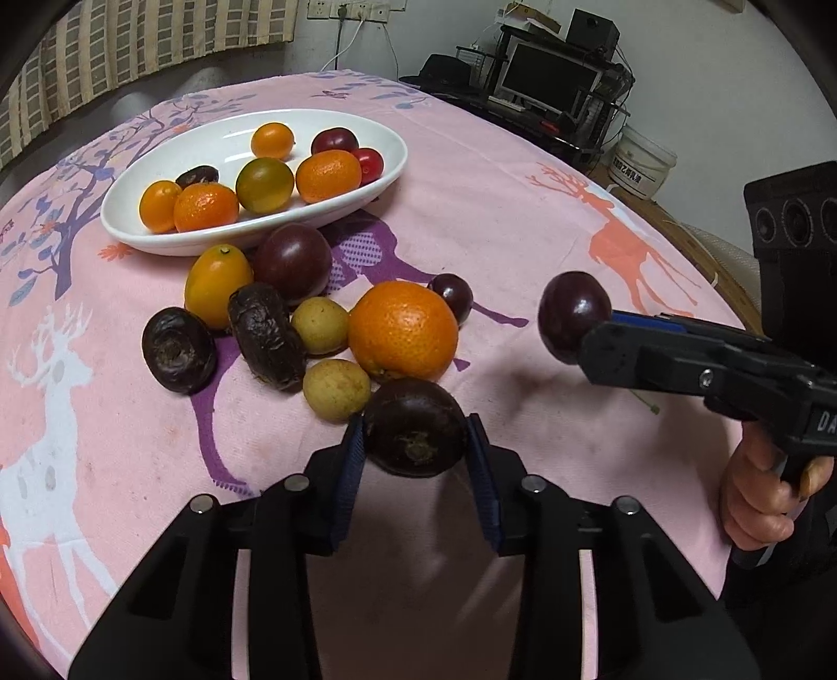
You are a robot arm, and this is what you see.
Viewed in portrait after an anticlockwise quarter-turn, does the yellow fruit at (222,270) lie toward the top or bottom? Answer in JSON.

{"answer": "bottom"}

After img = np.fliplr(img), which side of the yellow fruit at (222,270) is the dark round passion fruit at (414,423) on, right or left? Answer in JSON.

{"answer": "left"}

